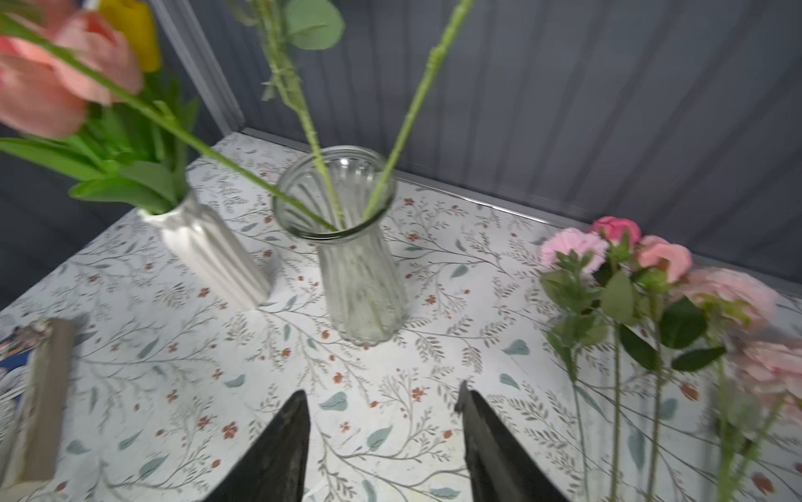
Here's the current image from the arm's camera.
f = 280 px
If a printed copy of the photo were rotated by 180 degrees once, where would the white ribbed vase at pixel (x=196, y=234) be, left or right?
right

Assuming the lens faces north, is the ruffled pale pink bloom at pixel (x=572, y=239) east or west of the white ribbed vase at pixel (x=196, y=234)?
east

